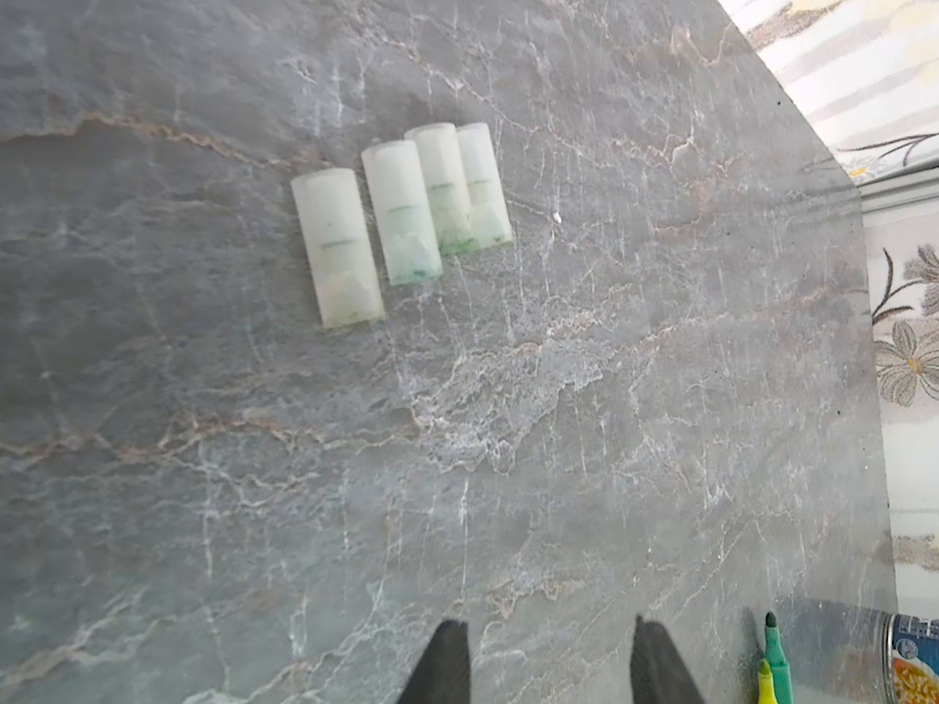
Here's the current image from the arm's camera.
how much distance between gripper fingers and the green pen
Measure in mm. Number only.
295
